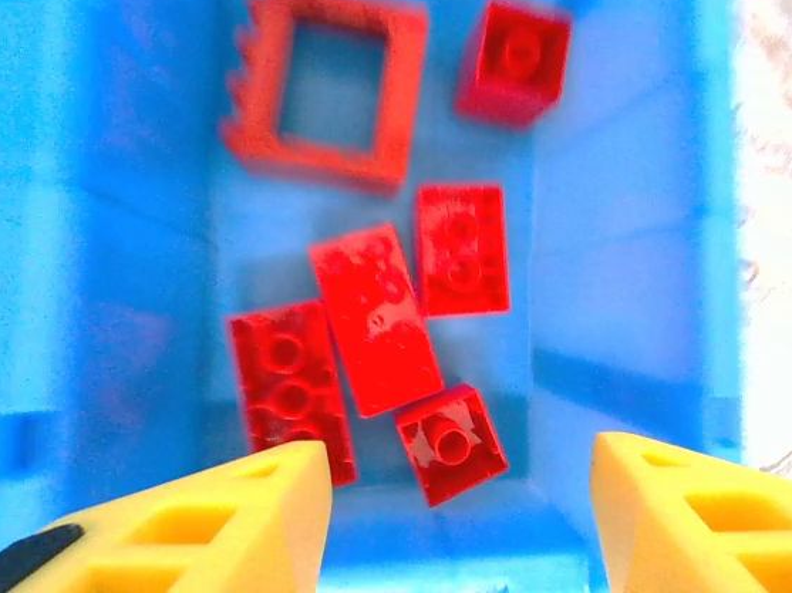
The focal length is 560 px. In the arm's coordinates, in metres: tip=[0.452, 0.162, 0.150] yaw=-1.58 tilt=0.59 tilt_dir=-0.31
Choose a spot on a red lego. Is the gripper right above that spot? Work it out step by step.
Red lego: pixel (283, 347)
Where the gripper would land: (400, 389)
Error right in the picture ≈ -0.040 m
Error up in the picture ≈ 0.016 m
Picture right, in the arm's axes = (cos(yaw), sin(yaw)) = (cos(-1.58), sin(-1.58)) = (-0.009, -1.000)
Picture up, in the arm's axes = (-sin(yaw), cos(yaw)) = (1.000, -0.009)
Move = error right × picture right + error up × picture up = -0.040 × (-0.009, -1.000) + 0.016 × (1.000, -0.009) = (0.016, 0.040) m
Target = tip + move = (0.452, 0.162) + (0.016, 0.040) = (0.468, 0.202) m
Length of the move = √(0.016² + 0.040²) = 0.043 m
Lined up (within 0.02 m)? 0.043 ≥ 0.02, so no
